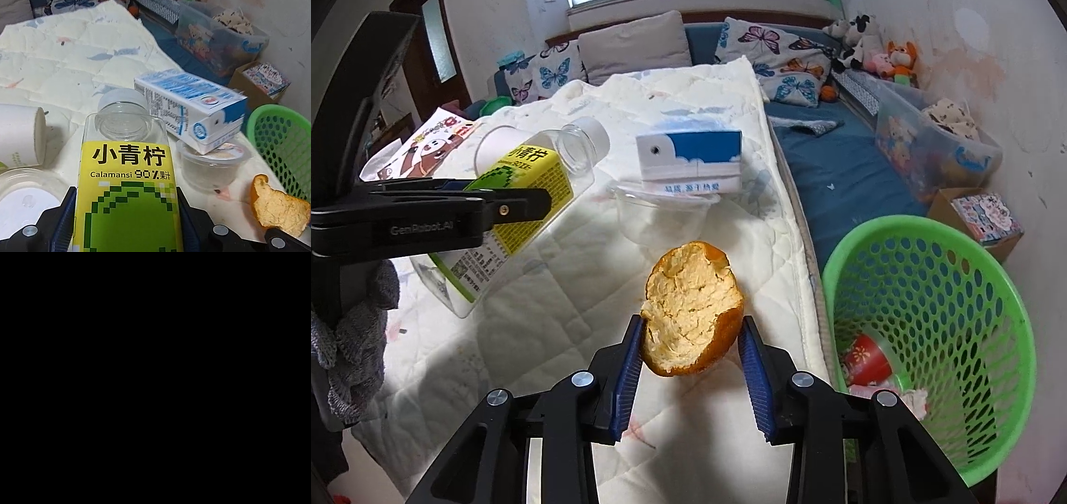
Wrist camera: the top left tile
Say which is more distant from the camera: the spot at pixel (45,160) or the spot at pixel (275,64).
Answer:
The spot at pixel (275,64).
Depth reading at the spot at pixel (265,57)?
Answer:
0.925 m.
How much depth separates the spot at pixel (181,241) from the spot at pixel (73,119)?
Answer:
0.131 m.
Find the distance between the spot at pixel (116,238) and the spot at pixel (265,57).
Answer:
1.110 m.
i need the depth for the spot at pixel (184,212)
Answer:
0.095 m.
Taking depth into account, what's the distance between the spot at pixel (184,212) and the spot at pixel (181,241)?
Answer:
0.015 m.
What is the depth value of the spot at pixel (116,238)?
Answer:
0.080 m.
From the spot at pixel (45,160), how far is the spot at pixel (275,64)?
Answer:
1.067 m.
